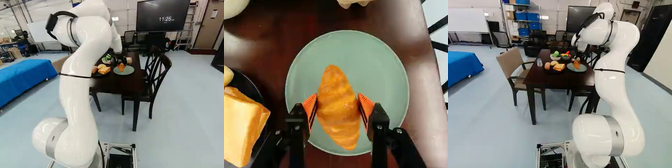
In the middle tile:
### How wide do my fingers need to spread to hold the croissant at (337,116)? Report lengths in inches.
Roughly 2.3 in.

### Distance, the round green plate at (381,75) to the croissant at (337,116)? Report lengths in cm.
Approximately 14.6 cm.

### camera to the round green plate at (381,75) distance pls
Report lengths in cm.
It's roughly 25.0 cm from the lens.

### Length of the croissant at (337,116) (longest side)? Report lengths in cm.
It's about 11.0 cm long.

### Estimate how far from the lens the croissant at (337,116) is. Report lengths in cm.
About 15.5 cm from the camera.

